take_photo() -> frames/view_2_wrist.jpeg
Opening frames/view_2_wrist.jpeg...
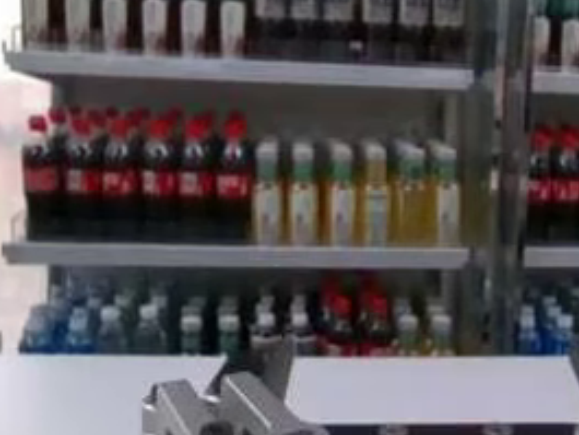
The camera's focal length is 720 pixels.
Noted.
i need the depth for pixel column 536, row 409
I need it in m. Pixel column 536, row 409 sits about 0.53 metres away.
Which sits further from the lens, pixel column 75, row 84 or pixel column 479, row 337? It's pixel column 75, row 84.
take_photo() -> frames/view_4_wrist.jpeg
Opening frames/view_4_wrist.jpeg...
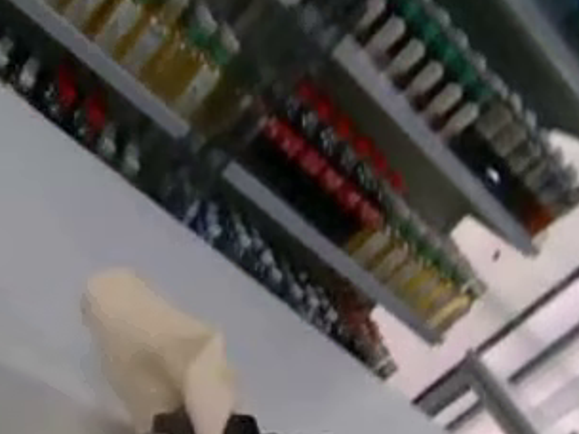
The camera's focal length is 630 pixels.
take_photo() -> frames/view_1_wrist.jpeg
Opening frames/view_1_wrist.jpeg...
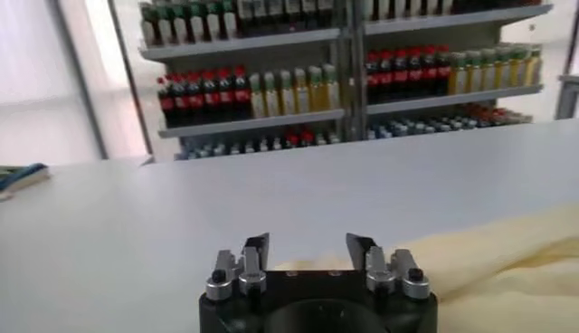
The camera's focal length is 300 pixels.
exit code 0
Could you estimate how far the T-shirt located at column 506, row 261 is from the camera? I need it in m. 0.27 metres or so.
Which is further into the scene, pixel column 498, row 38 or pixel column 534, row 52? Pixel column 498, row 38 is further away.
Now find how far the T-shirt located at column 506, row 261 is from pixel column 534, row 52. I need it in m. Around 1.65 metres, point to point.
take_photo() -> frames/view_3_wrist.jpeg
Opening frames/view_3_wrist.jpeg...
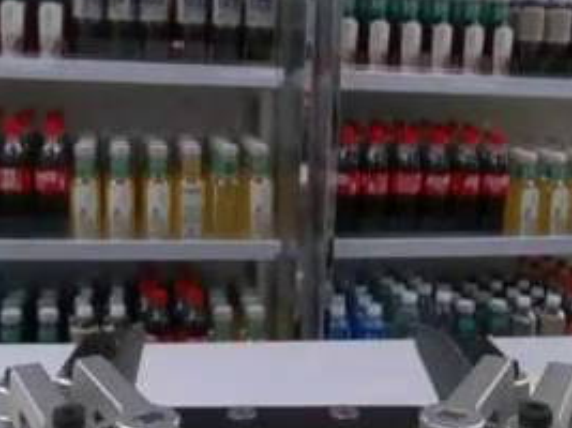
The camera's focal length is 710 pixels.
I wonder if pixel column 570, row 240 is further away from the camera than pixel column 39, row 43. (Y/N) Y
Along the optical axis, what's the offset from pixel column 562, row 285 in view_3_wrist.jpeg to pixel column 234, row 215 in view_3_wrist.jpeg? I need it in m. Around -0.24 metres, I think.
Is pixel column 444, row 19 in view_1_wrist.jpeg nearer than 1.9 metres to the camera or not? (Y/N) Y
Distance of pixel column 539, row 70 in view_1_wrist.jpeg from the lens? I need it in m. Roughly 1.44 metres.
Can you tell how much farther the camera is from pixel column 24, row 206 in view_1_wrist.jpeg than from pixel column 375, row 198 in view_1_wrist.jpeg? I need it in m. The gap is 0.10 metres.
